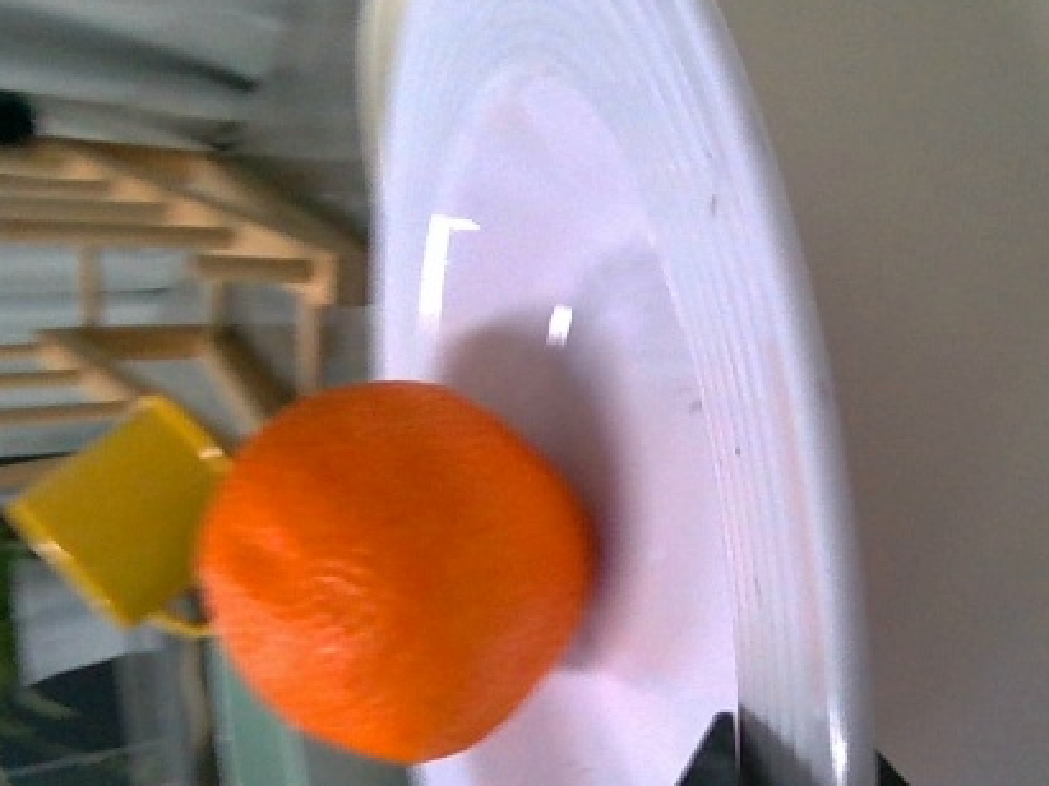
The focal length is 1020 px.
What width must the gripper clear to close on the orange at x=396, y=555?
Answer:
6.2 cm
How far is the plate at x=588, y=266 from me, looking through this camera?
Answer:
17.8 cm
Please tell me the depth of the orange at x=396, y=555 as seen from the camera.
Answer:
15.5 cm
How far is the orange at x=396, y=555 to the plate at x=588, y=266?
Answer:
6.1 cm
